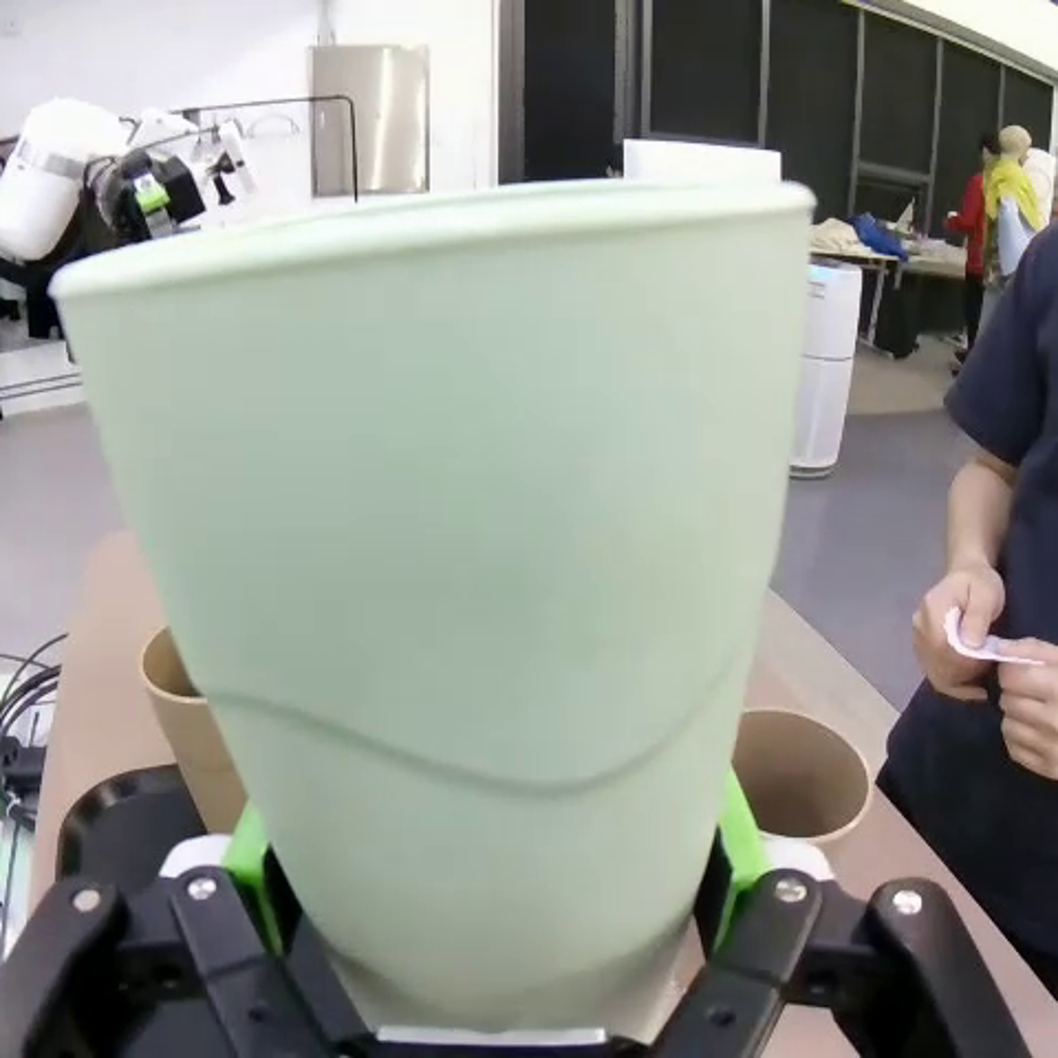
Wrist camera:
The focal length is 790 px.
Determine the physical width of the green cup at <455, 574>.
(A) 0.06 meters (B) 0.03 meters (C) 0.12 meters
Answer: (A) 0.06 meters
